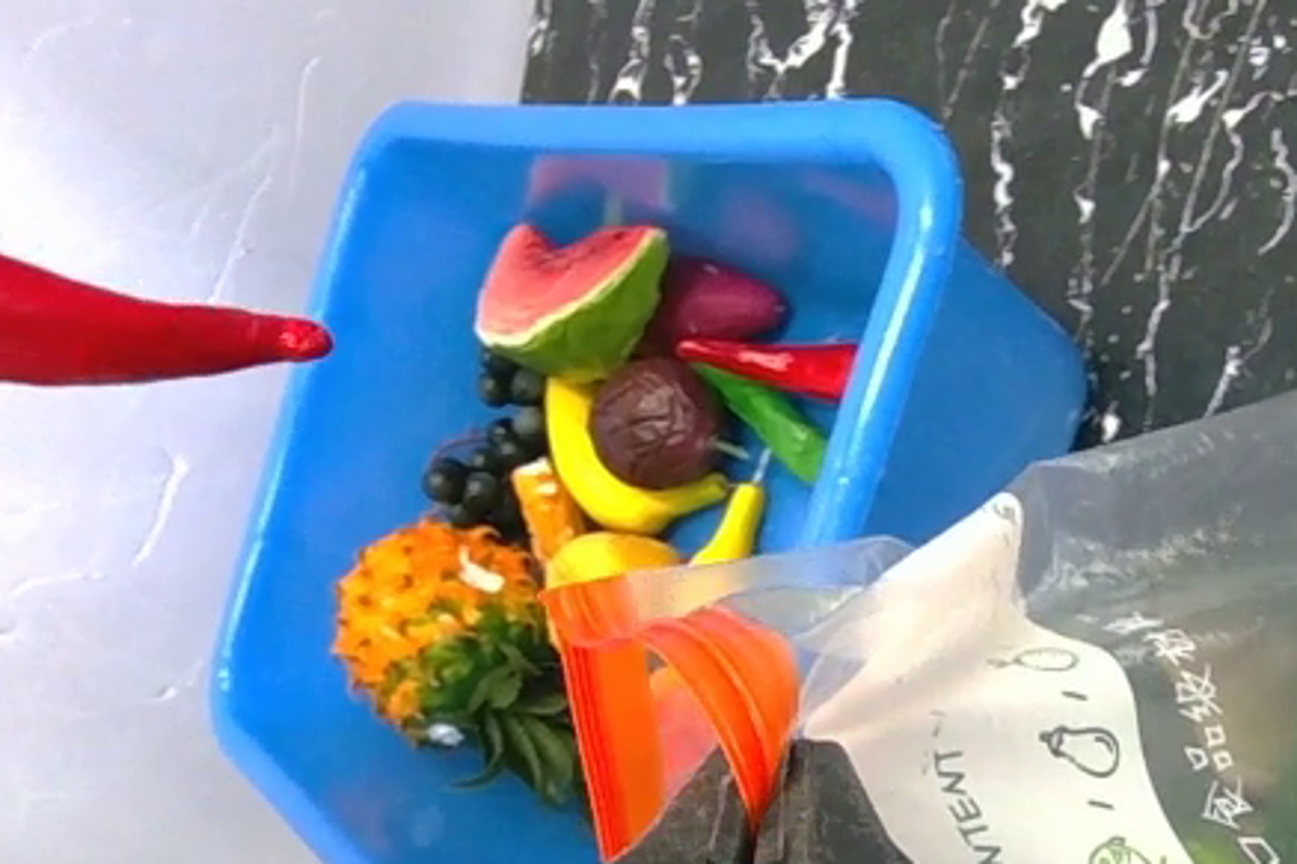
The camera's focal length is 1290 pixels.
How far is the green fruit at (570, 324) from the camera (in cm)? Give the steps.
Actual size ≈ 5.7 cm
Edge pixels: (569, 376), (572, 245)
Size in pixels = √((572 - 569)² + (376 - 245)²) = 131 px
Depth = focal length × actual size / size in pixels = 1290 × 5.7 / 131 = 56.1 cm
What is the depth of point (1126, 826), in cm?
16.6
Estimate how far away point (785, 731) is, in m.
0.14
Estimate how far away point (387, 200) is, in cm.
59.1
